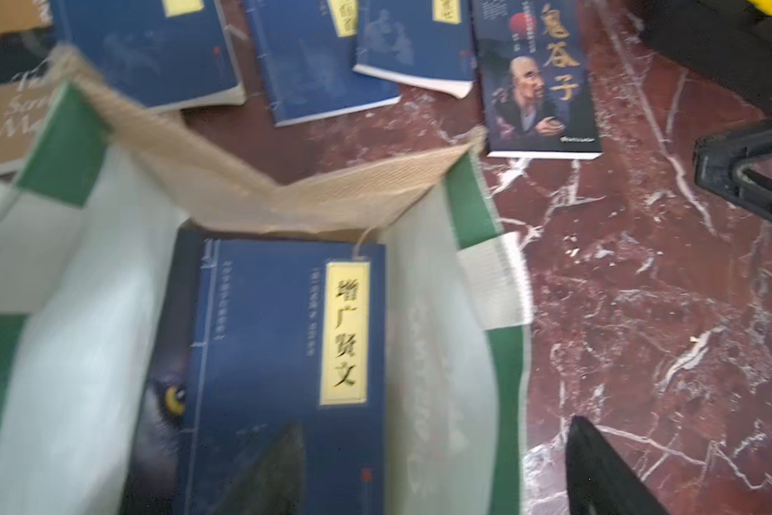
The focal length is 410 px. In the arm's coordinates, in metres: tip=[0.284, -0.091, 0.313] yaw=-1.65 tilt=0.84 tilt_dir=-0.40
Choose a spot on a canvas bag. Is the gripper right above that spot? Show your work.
Canvas bag: at (51, 249)
Where the gripper would land: (331, 375)
Error right in the picture ≈ -0.118 m
Error up in the picture ≈ 0.050 m
Picture right, in the arm's axes = (cos(yaw), sin(yaw)) = (cos(-1.65), sin(-1.65)) = (-0.079, -0.997)
Picture up, in the arm's axes = (-sin(yaw), cos(yaw)) = (0.997, -0.079)
Move = error right × picture right + error up × picture up = -0.118 × (-0.079, -0.997) + 0.050 × (0.997, -0.079) = (0.059, 0.114) m
Goal = tip + move = (0.284, -0.091) + (0.059, 0.114) = (0.343, 0.023) m
Distance to move = √(0.059² + 0.114²) = 0.128 m
Lined up (within 0.02 m)? 0.128 ≥ 0.02, so no
